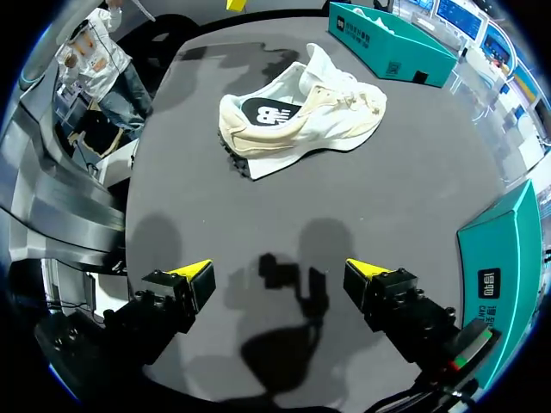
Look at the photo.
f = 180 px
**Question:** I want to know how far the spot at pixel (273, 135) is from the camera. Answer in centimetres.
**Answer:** 20.1

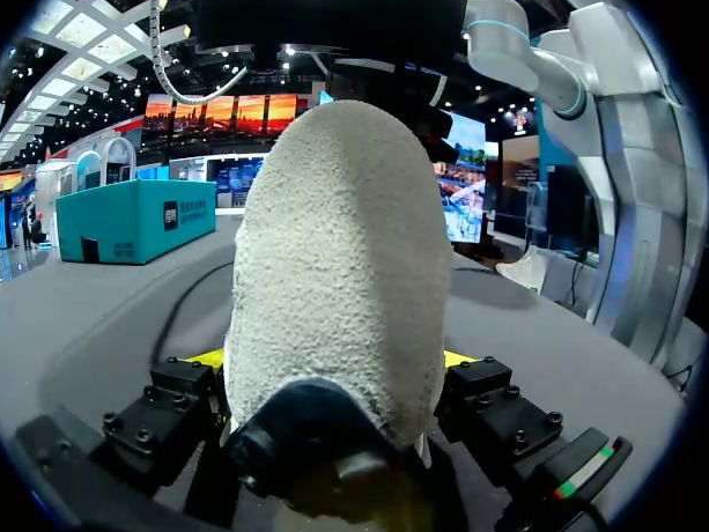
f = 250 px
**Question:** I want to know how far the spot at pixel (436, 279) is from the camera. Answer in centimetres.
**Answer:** 6.2

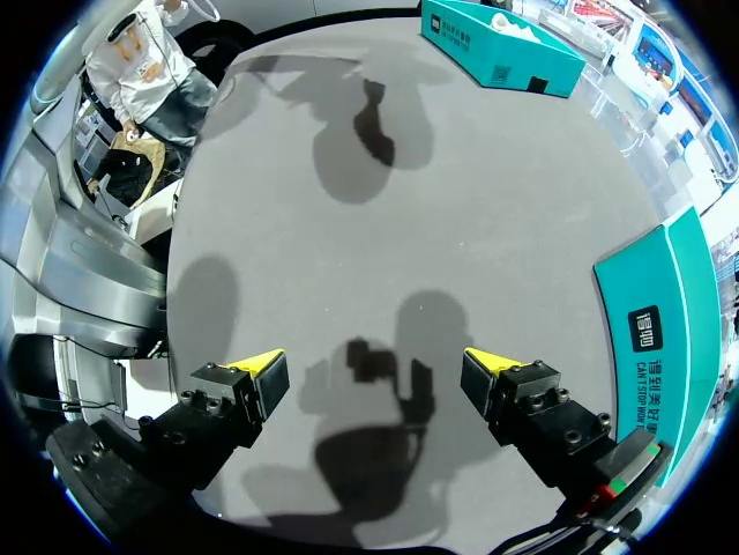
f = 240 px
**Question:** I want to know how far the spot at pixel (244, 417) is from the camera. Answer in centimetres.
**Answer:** 6.4

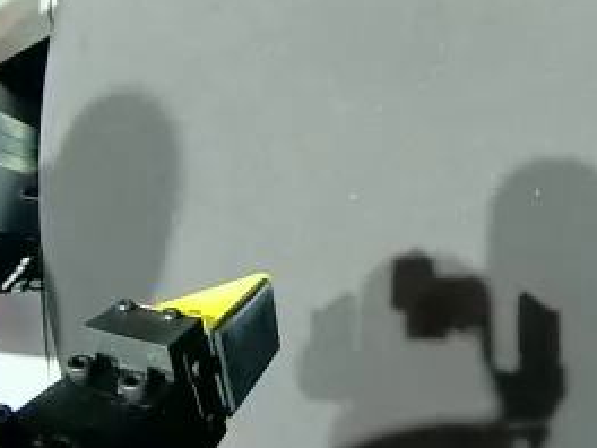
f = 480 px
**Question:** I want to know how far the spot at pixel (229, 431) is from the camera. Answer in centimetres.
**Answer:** 27.8

